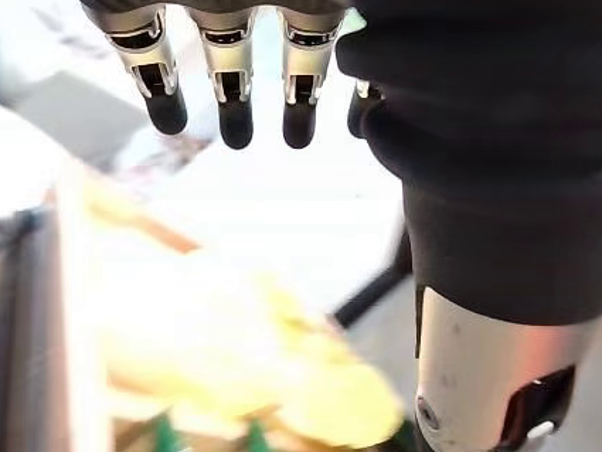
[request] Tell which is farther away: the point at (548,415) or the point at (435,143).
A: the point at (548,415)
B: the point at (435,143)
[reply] A: the point at (548,415)
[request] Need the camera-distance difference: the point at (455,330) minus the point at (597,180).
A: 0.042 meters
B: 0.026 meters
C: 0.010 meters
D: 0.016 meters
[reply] B: 0.026 meters
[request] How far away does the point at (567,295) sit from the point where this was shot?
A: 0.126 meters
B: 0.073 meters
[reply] B: 0.073 meters
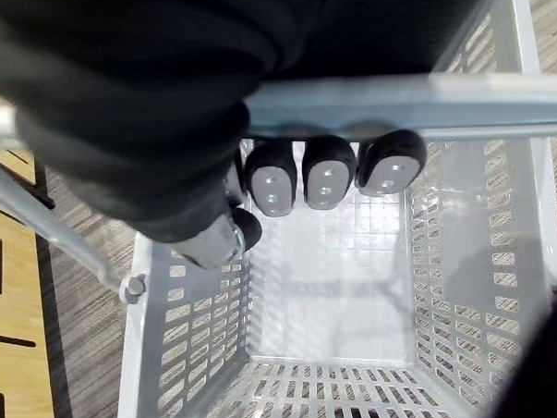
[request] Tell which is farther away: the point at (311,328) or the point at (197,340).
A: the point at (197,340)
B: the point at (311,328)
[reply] B: the point at (311,328)
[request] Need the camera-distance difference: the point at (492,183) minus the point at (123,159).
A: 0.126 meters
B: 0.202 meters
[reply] A: 0.126 meters
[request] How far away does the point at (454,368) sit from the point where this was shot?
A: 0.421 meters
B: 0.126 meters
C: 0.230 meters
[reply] C: 0.230 meters
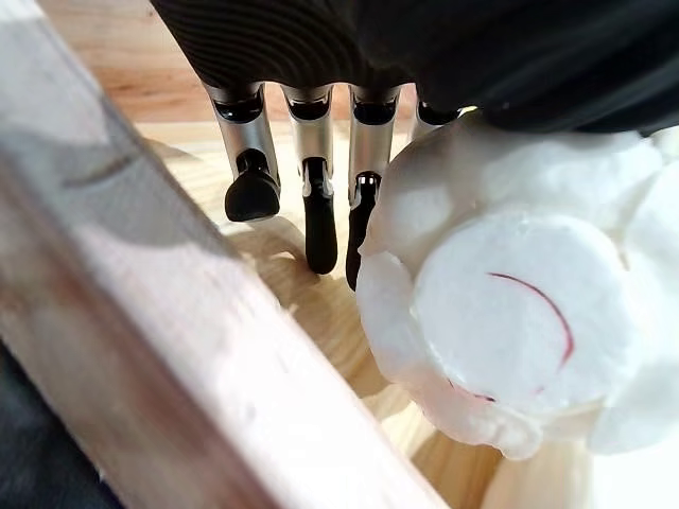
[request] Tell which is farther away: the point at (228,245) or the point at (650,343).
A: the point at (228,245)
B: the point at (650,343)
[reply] A: the point at (228,245)
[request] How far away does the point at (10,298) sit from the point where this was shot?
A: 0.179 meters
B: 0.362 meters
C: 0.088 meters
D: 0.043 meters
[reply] C: 0.088 meters
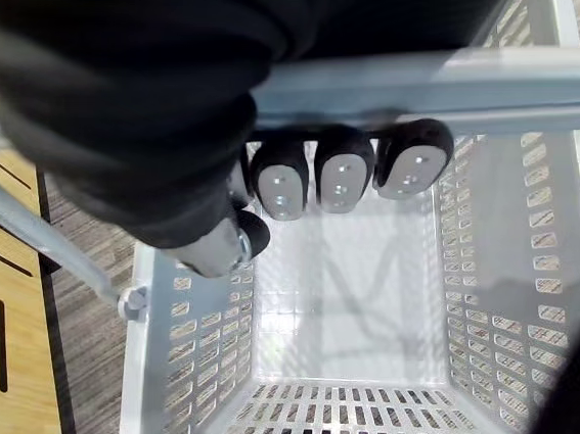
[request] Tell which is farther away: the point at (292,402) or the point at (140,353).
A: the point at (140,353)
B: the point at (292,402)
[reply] B: the point at (292,402)
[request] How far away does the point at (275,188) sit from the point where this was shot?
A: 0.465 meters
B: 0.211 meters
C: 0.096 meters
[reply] C: 0.096 meters
